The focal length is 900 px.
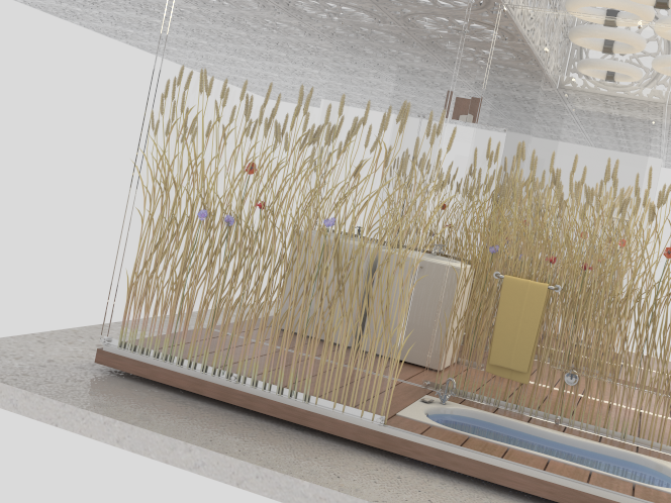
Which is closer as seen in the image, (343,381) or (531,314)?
(343,381)

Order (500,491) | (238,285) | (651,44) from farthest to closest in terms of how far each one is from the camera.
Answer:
(651,44) > (238,285) > (500,491)

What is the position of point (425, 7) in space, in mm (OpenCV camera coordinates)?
(483, -1304, 4721)

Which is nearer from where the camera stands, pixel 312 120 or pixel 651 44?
pixel 312 120

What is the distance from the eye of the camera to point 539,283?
5680 millimetres

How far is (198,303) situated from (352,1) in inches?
75.4

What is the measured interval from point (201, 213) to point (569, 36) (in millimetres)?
2607

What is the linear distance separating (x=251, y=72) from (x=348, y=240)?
1.13 meters

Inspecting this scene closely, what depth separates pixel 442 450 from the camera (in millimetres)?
4723

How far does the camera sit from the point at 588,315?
566cm

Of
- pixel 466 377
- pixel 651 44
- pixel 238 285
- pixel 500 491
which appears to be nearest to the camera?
pixel 500 491

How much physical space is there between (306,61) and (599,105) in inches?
77.2

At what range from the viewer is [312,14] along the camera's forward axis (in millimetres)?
4942

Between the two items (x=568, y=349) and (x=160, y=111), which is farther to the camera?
(x=568, y=349)

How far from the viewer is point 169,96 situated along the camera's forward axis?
5246mm

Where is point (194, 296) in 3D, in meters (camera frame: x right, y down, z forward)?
(-0.81, 0.26, 5.19)

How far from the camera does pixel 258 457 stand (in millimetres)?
4443

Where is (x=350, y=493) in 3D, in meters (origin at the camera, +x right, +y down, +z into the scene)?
(0.07, 1.11, 4.19)

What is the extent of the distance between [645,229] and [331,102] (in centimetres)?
216

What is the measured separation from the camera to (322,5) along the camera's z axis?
4.92 meters

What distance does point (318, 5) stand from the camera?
4.93 metres

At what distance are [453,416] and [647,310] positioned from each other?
137 cm

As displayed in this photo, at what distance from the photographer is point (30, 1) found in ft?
38.7
